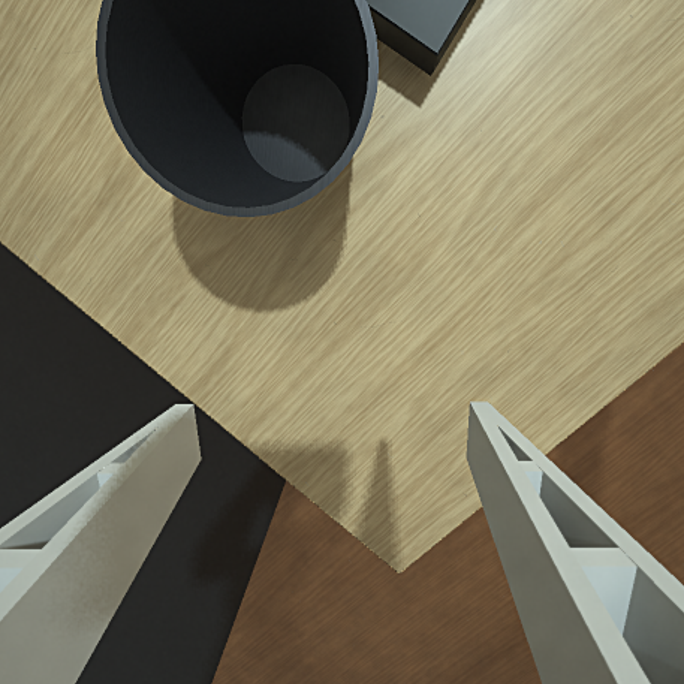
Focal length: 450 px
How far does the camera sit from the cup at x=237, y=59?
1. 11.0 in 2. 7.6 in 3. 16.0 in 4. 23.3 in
2.
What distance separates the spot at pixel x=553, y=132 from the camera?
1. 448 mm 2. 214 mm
2.
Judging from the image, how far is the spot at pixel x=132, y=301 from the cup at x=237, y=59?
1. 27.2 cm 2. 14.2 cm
2.
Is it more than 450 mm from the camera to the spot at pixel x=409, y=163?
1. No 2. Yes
1.
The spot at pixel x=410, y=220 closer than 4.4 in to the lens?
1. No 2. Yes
1.
